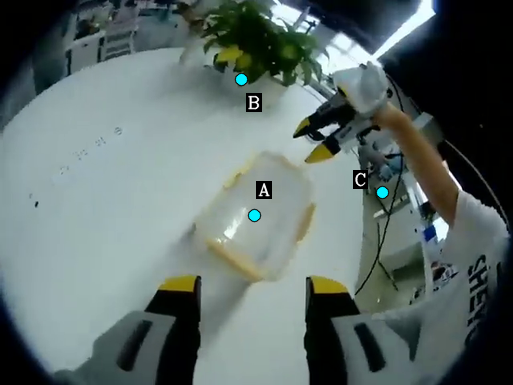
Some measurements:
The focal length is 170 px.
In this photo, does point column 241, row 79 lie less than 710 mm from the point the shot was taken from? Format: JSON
{"result": true}
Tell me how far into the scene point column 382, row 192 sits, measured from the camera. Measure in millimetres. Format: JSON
{"result_mm": 2873}
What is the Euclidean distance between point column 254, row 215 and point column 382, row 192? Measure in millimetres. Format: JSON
{"result_mm": 3817}
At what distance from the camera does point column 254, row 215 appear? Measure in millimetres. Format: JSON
{"result_mm": 274}
